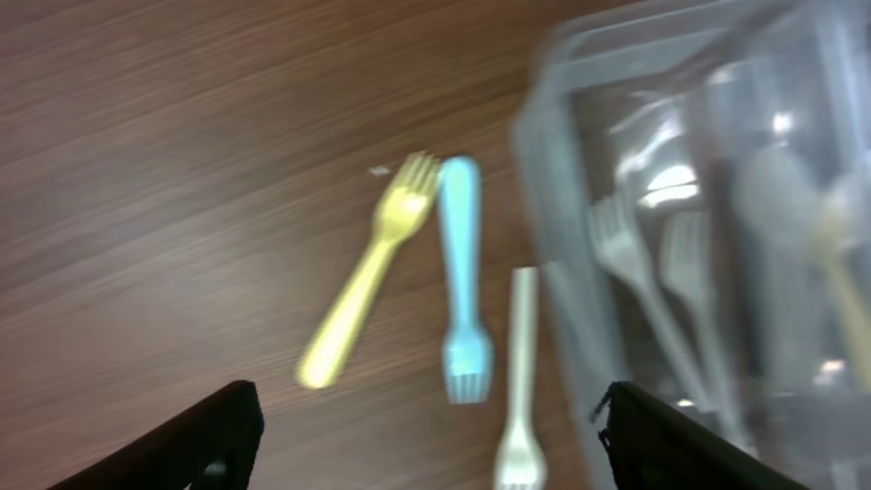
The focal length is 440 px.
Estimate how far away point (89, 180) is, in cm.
26.9
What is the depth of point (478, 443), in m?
0.29
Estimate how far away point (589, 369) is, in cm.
29.3
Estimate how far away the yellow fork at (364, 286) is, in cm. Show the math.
Physical size ≈ 16.4 cm
Edge pixels: (313, 389), (430, 155)
Size in the image = sqrt((430 - 313)^2 + (389 - 155)^2) = 262 px
Depth = focal length * physical size / size in the image = 440 * 16.4 / 262 = 27.5 cm
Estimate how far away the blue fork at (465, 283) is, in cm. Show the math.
Physical size ≈ 15.8 cm
Edge pixels: (463, 157), (468, 401)
Size in the image = sqrt((468 - 463)^2 + (401 - 157)^2) = 244 px
Depth = focal length * physical size / size in the image = 440 * 15.8 / 244 = 28.5 cm
